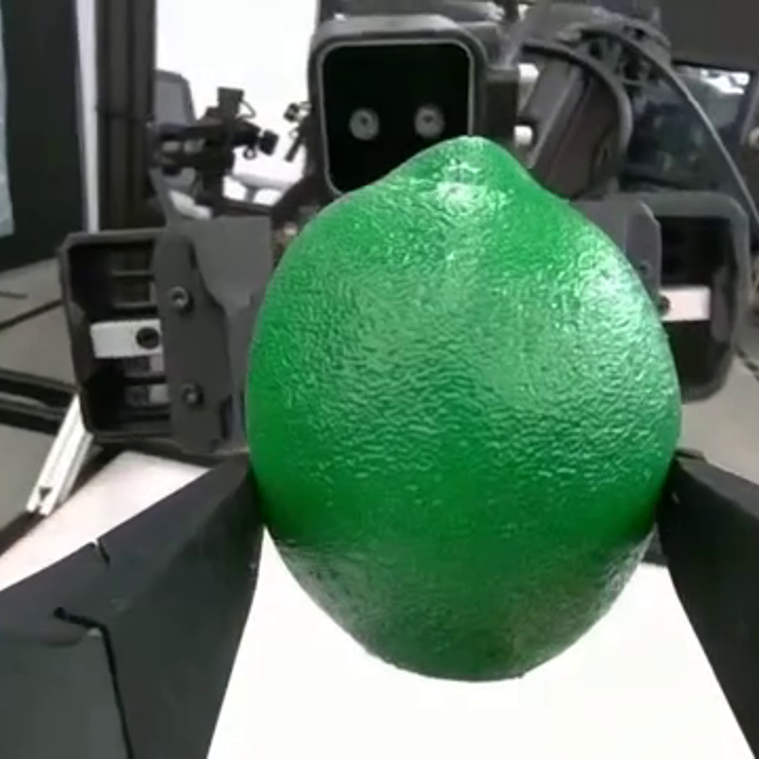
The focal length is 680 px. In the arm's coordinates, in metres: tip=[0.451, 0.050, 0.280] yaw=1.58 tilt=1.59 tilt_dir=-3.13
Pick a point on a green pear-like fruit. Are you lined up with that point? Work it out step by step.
Green pear-like fruit: pixel (462, 393)
Going straight down, the gripper lands at: (473, 488)
Error right in the picture: about -0.006 m
Error up in the picture: about -0.014 m, ignoring height (the point only appears above the landing spot because of the viewpoint)
Picture right, in the arm's axes = (cos(yaw), sin(yaw)) = (cos(1.58), sin(1.58)) = (-0.009, 1.000)
Picture up, in the arm's axes = (-sin(yaw), cos(yaw)) = (-1.000, -0.009)
Move = error right * picture right + error up * picture up = -0.006 * (-0.009, 1.000) + (-0.014) * (-1.000, -0.009) = (0.014, -0.006) m
New position = tip + move = (0.451, 0.050) + (0.014, -0.006) = (0.465, 0.044) m
Length of the move = sqrt(0.014^2 + (-0.006)^2) = 0.015 m
Lined up (within 0.02 m)? 0.015 < 0.02, so yes
